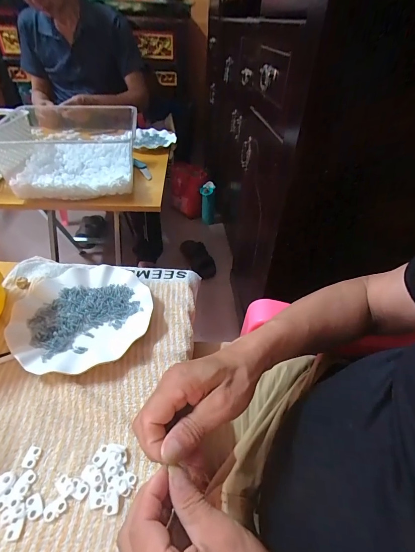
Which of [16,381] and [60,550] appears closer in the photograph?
[60,550]

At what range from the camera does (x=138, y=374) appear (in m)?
0.368

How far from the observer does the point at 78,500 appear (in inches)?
10.76

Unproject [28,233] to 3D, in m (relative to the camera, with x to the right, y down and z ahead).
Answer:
(-0.919, -0.220, 1.514)

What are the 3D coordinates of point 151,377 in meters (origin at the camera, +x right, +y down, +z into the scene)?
(-0.069, 0.125, 0.367)

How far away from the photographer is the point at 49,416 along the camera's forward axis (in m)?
0.327

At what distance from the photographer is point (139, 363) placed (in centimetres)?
37.9

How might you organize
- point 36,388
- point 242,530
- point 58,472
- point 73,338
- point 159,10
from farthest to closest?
point 159,10 > point 73,338 > point 36,388 > point 58,472 > point 242,530

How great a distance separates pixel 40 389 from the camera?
1.140ft

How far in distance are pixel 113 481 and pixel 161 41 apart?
1661mm

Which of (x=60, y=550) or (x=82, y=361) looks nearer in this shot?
(x=60, y=550)

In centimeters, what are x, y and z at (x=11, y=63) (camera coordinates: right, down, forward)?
(-90.6, -98.7, 134.8)

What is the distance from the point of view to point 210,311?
126.8 cm

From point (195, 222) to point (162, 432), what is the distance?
4.737 ft

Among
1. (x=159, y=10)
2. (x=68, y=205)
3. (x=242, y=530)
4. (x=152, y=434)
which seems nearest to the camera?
(x=242, y=530)

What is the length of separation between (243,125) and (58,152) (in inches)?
25.36

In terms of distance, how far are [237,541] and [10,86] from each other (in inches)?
75.65

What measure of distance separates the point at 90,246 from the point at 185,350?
1070 millimetres

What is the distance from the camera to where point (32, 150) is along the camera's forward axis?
75.1 cm

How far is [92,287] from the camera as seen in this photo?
0.464 meters

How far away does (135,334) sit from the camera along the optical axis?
1.284ft

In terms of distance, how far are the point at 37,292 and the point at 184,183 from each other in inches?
48.06
